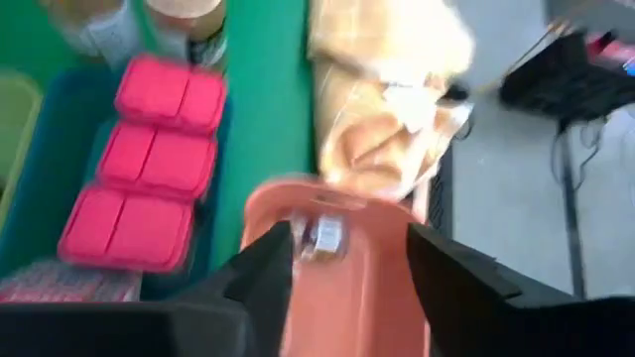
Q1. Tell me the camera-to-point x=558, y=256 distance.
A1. 44.5 inches

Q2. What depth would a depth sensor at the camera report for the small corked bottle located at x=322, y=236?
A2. 10.2 inches

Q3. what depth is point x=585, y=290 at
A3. 44.1 inches

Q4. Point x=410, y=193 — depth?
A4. 12.3 inches

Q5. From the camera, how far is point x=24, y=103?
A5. 8.7 inches

